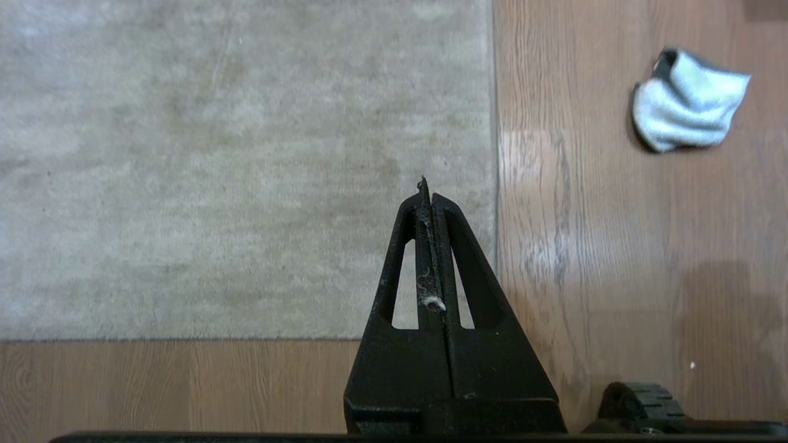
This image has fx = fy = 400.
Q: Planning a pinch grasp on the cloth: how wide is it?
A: 6.0 inches
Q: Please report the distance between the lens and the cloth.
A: Somewhere near 24.0 inches.
